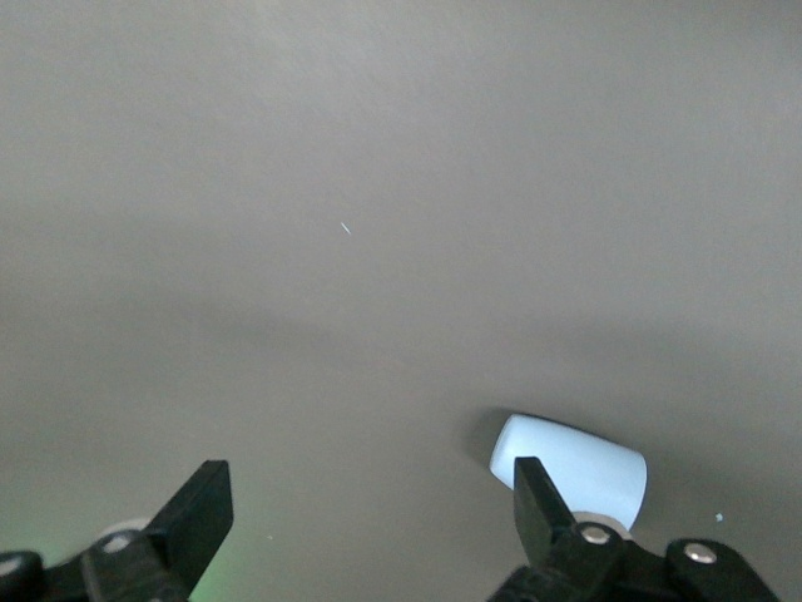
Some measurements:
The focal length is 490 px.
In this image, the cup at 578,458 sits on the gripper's right.
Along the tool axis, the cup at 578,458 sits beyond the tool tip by 20.2 cm.
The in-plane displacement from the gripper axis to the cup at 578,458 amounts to 14.3 cm right and 7.3 cm down.
